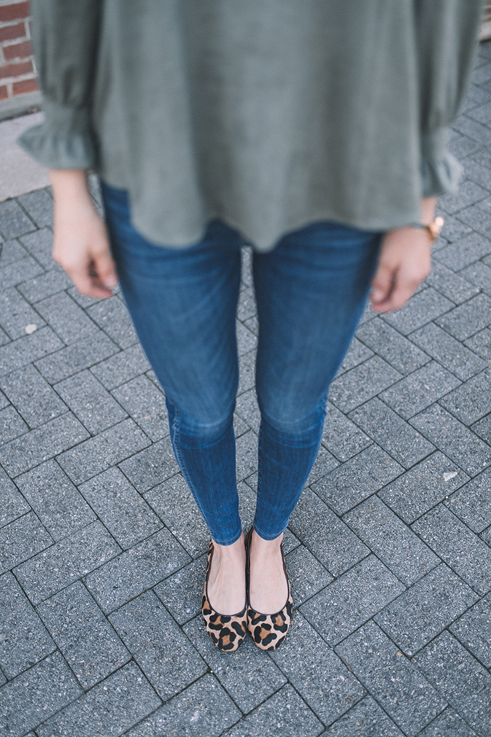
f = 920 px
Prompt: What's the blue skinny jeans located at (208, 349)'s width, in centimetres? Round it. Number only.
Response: 30

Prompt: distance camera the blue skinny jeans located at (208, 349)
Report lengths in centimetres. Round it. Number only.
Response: 140

